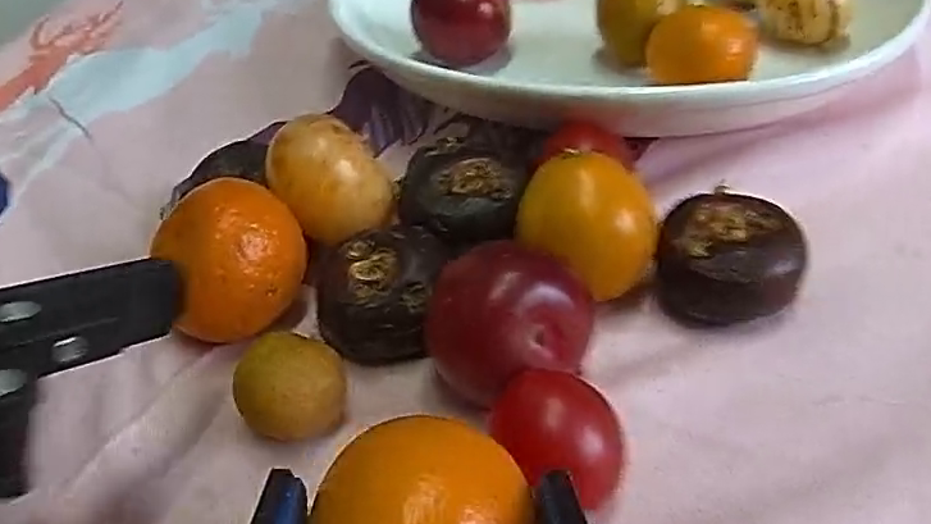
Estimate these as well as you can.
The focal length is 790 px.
Question: To line the small yellow fruit at (x=291, y=384) up vertically with the red plum in the picture, must the small yellow fruit at (x=291, y=384) slide to the left?
Answer: no

Question: To look directly at the small yellow fruit at (x=291, y=384), should a person sharing the camera's viewpoint turn right or left?
Answer: left

Question: If rows were numbered upward starting from the bottom edge, which of the cherry tomato at (x=557, y=433) or the red plum would be in a higher-numbered row?
Answer: the red plum

Question: If the photo is rotated 90 degrees clockwise, which ends up farther left: the cherry tomato at (x=557, y=433) or the red plum?
Answer: the cherry tomato

